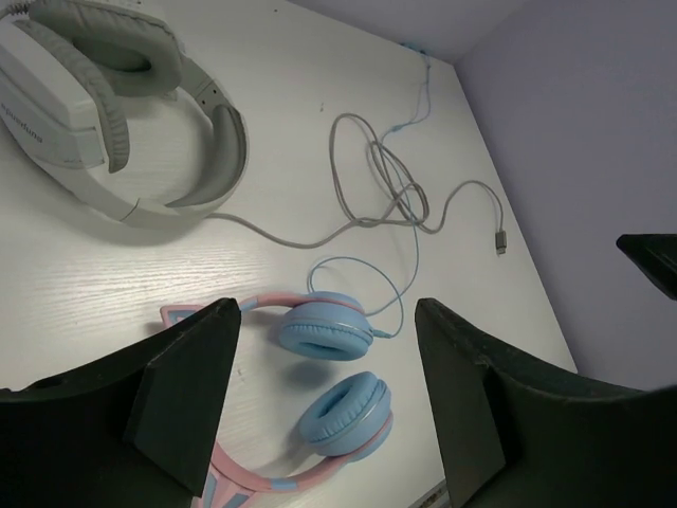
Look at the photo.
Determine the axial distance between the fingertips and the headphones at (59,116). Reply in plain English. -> Ignoring sideways offset, the headphones at (59,116) is ahead of the fingertips along the tool axis by 0.167 meters.
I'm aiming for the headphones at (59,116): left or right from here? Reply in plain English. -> In the photo, the headphones at (59,116) is found to the left of the gripper.
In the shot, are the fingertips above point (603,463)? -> Yes.
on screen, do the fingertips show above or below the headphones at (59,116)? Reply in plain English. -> The fingertips appear below the headphones at (59,116) in the picture.
